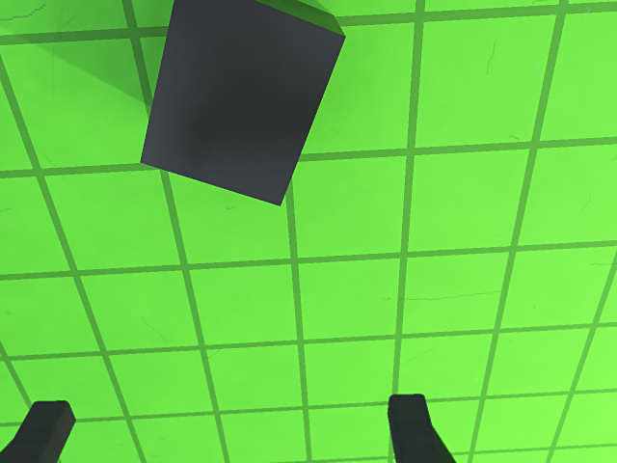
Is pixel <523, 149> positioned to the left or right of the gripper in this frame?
right

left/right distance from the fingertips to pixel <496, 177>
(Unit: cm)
right: 10.9

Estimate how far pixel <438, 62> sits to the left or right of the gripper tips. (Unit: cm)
right: 7.4

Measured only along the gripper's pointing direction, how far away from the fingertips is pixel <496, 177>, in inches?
5.0

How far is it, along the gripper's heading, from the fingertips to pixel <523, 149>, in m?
0.128

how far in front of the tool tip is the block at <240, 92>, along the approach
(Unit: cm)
7.7

